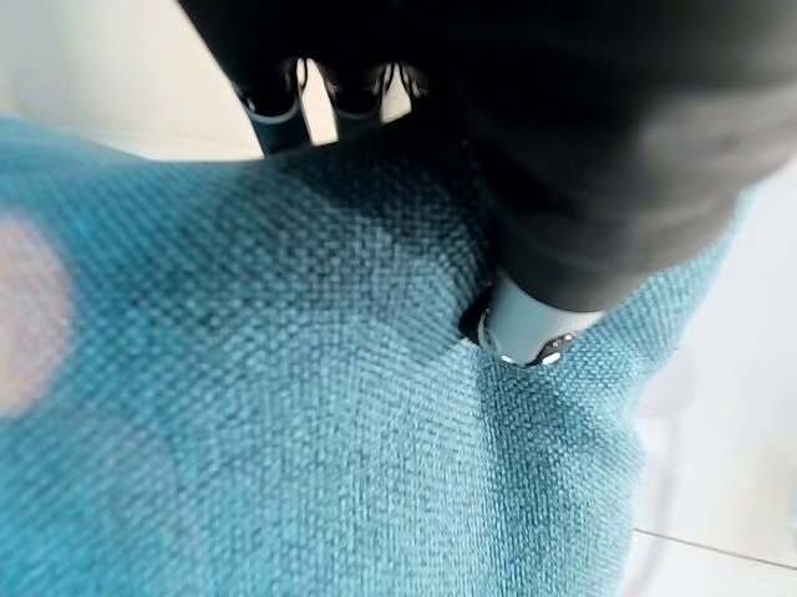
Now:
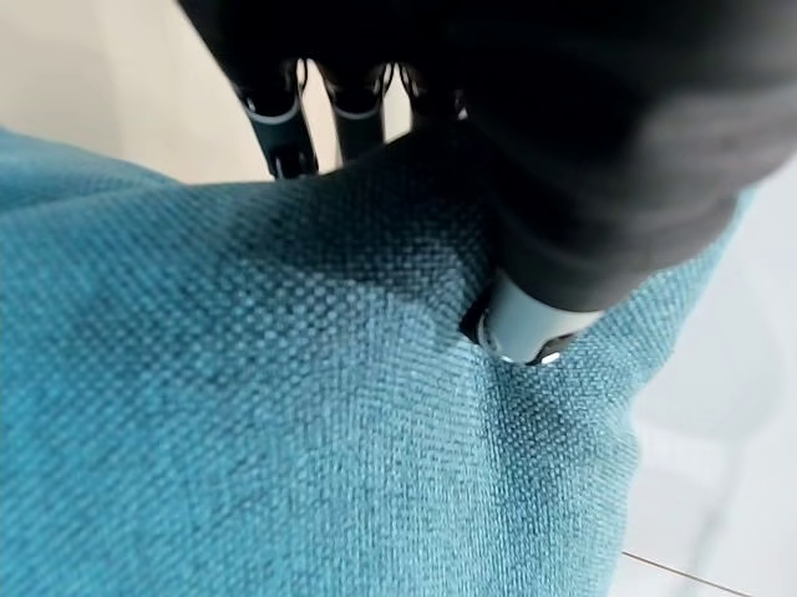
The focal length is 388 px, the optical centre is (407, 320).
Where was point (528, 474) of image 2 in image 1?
[526, 459]
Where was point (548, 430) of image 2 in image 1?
[544, 413]
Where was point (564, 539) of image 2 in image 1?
[565, 533]
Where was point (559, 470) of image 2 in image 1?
[558, 456]
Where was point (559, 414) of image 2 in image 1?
[555, 396]
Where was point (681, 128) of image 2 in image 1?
on the gripper
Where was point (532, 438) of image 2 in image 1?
[528, 420]
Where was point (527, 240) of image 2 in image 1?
on the gripper
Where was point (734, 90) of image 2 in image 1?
on the gripper
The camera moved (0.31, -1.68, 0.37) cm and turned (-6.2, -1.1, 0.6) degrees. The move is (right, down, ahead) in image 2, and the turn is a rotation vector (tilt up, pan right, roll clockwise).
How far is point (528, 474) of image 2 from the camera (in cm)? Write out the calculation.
Match in image 1: (526, 459)
Lens distortion: small
Corrected for the turn = (526, 459) rotated by (6.2, 1.1, -0.6) degrees = (531, 413)
Shift in y = 413 − 474 = -61 px
Pixels from centre = 413 − 320 = 93 px
Depth = (focal length × move down − pixels from centre × move ahead) / shift = (388 × (-1.68) − 93 × 0.37) / (-61) = (-651.84 − 34.41) / (-61) = -686.25 / (-61) = 11.2 cm
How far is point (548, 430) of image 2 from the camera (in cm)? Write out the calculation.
Match in image 1: (544, 413)
Lens distortion: small
Corrected for the turn = (544, 413) rotated by (6.2, 1.1, -0.6) degrees = (550, 369)
Shift in y = 369 − 430 = -61 px
Pixels from centre = 369 − 320 = 49 px
Depth = (focal length × move down − pixels from centre × move ahead) / shift = (388 × (-1.68) − 49 × 0.37) / (-61) = (-651.84 − 18.13) / (-61) = -669.97 / (-61) = 11.0 cm
